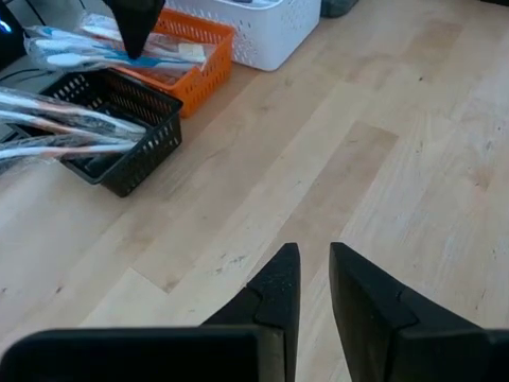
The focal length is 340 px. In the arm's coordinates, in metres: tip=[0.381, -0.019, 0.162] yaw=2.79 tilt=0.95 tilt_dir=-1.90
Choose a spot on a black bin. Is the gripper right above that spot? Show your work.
Black bin: pixel (103, 90)
Going straight down, the gripper lands at: (302, 352)
Error right in the image ~ -0.223 m
Error up in the image ~ 0.283 m
Image right, in the arm's axes = (cos(yaw), sin(yaw)) = (cos(2.79), sin(2.79)) = (-0.939, 0.344)
Image up, in the arm's axes = (-sin(yaw), cos(yaw)) = (-0.344, -0.939)
Move = error right * image right + error up * image up = -0.223 * (-0.939, 0.344) + 0.283 * (-0.344, -0.939) = (0.112, -0.342) m
New position = tip + move = (0.381, -0.019) + (0.112, -0.342) = (0.493, -0.361) m
Distance to move = sqrt(0.112**2 + (-0.342)**2) = 0.360 m
Lined up (within 0.02 m)? 0.360 >= 0.02, so no
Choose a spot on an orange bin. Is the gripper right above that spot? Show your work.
Orange bin: pixel (195, 86)
Going straight down, the gripper lands at: (302, 352)
Error right in the image ~ -0.105 m
Error up in the image ~ 0.259 m
Image right, in the arm's axes = (cos(yaw), sin(yaw)) = (cos(2.79), sin(2.79)) = (-0.939, 0.344)
Image up, in the arm's axes = (-sin(yaw), cos(yaw)) = (-0.344, -0.939)
Move = error right * image right + error up * image up = -0.105 * (-0.939, 0.344) + 0.259 * (-0.344, -0.939) = (0.009, -0.279) m
New position = tip + move = (0.381, -0.019) + (0.009, -0.279) = (0.390, -0.298) m
Distance to move = sqrt(0.009**2 + (-0.279)**2) = 0.279 m
Lined up (within 0.02 m)? 0.279 >= 0.02, so no
